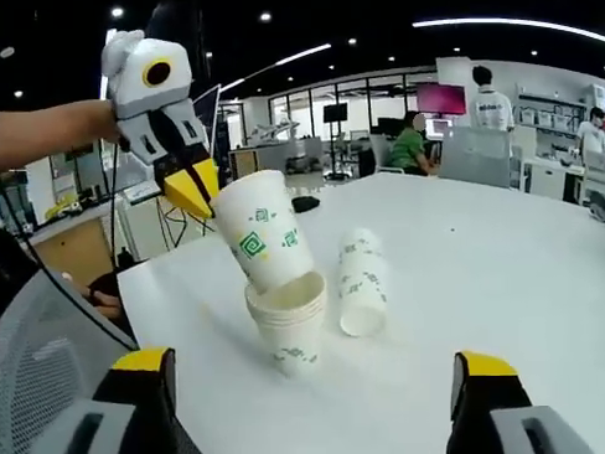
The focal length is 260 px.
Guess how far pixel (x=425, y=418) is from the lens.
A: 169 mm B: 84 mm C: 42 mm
A
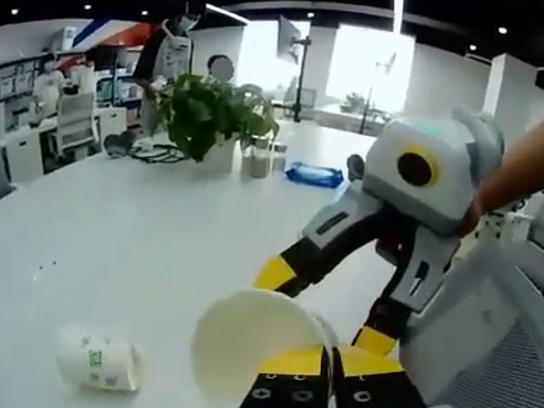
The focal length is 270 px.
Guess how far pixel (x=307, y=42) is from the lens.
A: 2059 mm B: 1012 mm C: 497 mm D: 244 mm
A
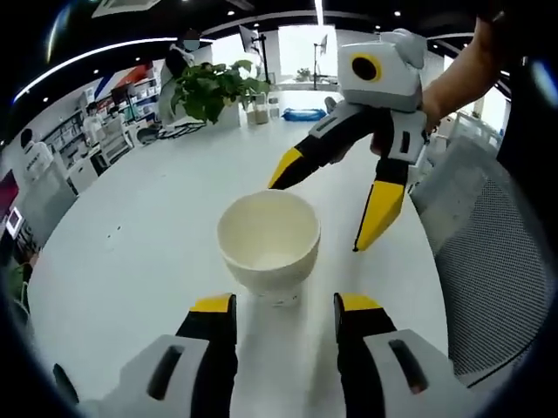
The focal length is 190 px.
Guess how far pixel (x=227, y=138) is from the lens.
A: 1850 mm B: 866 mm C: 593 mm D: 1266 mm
C
